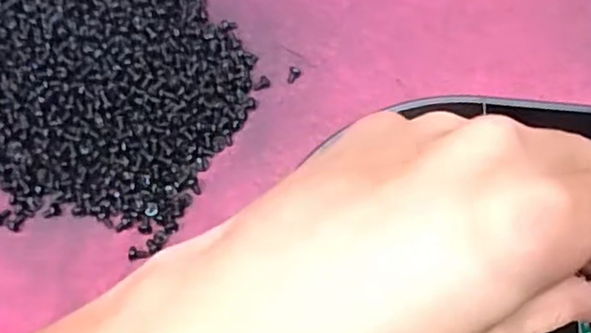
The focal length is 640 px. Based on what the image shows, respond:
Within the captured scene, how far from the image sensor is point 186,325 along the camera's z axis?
157 mm

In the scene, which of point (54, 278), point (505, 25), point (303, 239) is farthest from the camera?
point (505, 25)

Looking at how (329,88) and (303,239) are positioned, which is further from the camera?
(329,88)

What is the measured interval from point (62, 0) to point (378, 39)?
125mm

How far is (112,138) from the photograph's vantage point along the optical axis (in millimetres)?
245

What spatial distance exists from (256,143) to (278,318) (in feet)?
0.369

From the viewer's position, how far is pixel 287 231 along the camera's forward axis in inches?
6.34

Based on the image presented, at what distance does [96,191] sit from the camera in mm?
243

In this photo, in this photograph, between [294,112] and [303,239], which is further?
[294,112]

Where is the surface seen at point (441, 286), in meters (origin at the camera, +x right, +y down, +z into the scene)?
(0.034, 0.028, 0.148)

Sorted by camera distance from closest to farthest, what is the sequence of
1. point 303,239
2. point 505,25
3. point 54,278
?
point 303,239 → point 54,278 → point 505,25

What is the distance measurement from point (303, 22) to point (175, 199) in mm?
91

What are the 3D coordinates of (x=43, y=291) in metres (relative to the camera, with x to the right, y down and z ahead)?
(-0.090, 0.045, 0.237)

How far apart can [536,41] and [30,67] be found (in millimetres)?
201

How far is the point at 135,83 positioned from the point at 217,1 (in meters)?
0.053

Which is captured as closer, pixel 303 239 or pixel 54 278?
pixel 303 239

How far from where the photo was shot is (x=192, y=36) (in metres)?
0.260

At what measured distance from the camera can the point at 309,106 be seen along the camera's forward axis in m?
0.258

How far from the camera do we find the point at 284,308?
0.152 meters

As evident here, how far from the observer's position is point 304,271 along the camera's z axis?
154 mm

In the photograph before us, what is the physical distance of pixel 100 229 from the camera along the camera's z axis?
0.243 metres

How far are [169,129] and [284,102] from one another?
4.6cm

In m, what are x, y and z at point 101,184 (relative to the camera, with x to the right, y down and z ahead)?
(-0.071, 0.007, 0.243)
